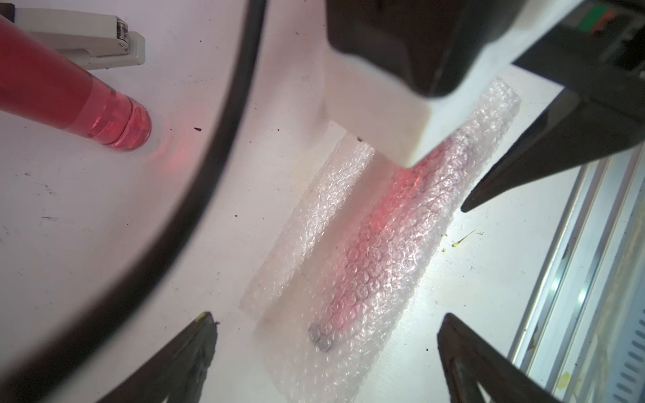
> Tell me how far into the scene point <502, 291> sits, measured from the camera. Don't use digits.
Twenty-three centimetres
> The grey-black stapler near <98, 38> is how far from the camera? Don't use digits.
Twenty-two centimetres
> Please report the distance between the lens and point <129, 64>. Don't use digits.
Twenty-five centimetres
